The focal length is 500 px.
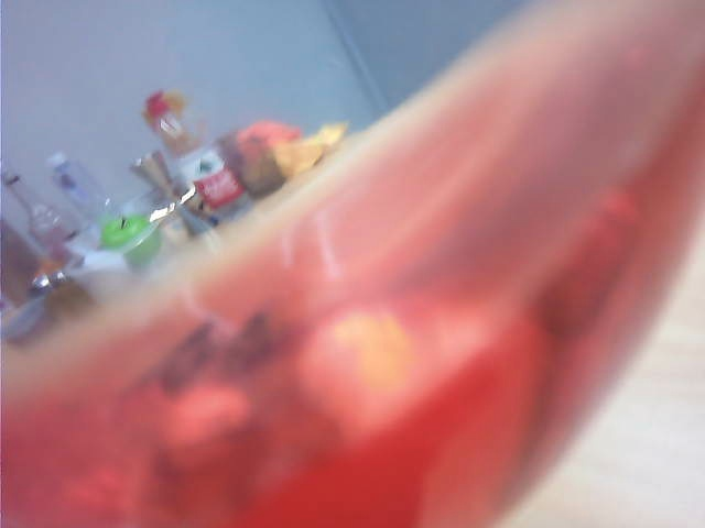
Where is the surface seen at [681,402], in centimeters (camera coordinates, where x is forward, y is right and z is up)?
(24.0, 15.4, -6.7)

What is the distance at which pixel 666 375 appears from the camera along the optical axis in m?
0.26

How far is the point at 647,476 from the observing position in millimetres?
220

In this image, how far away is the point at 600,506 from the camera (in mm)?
219

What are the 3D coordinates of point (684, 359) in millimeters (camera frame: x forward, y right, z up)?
(258, 167, -50)

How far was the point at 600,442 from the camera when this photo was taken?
0.799 feet

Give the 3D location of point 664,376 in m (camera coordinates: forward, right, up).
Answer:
(0.255, 0.155, -0.058)

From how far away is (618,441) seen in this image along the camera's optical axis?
0.24m

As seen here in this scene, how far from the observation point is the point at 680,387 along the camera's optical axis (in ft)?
0.81

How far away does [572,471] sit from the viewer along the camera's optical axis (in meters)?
0.24

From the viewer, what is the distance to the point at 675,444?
22.5 centimetres

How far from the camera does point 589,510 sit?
0.22m
